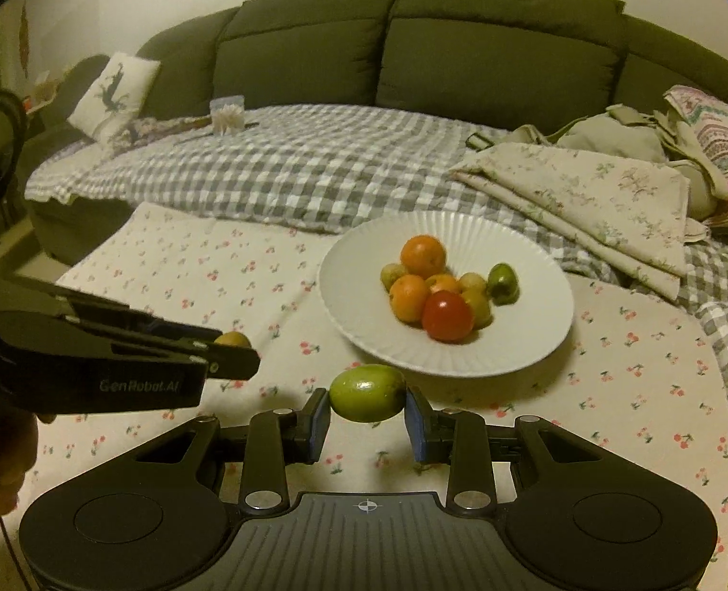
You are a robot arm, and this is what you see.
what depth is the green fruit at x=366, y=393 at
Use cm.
12.9cm.
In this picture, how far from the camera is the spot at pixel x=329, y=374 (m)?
0.259m.
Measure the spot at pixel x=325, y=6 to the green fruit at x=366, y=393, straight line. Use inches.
42.3in.
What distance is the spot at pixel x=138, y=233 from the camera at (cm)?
46.3cm.
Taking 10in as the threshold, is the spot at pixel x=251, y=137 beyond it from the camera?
Yes.
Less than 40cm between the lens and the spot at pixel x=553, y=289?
Yes.
